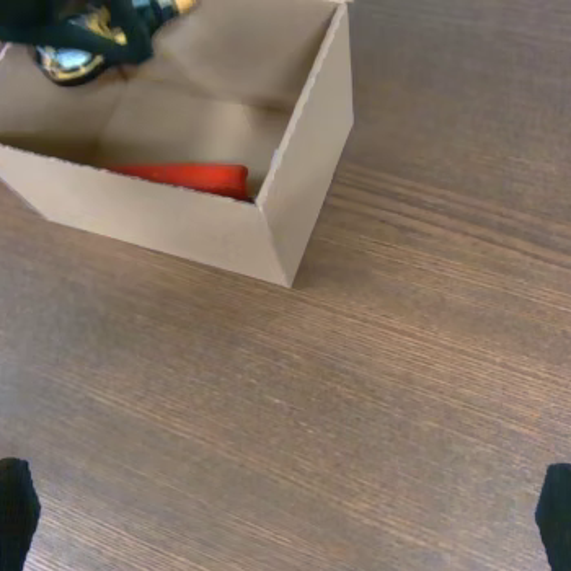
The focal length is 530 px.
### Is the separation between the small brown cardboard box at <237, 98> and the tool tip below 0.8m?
Yes.

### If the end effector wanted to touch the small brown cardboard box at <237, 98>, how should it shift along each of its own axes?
0.041m left, then 0.039m up, then 0.348m forward.

